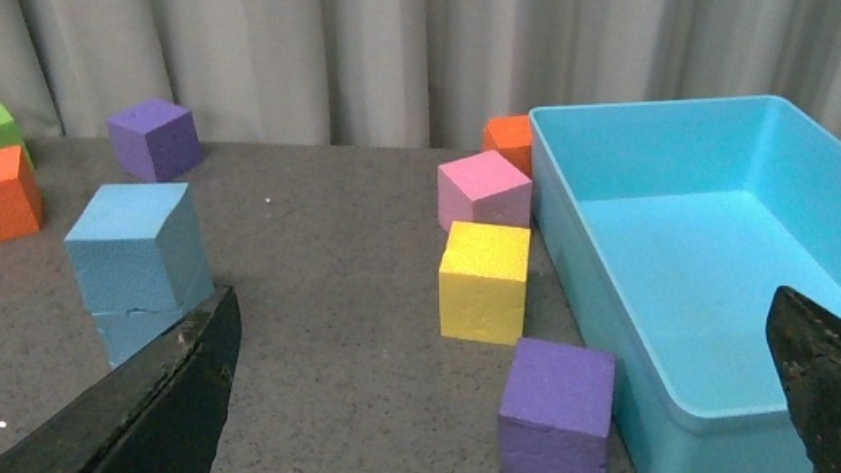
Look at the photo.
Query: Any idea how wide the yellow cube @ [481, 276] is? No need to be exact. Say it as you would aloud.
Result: two inches
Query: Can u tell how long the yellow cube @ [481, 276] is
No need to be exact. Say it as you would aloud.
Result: three inches
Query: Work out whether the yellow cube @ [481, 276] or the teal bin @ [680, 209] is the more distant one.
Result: the teal bin
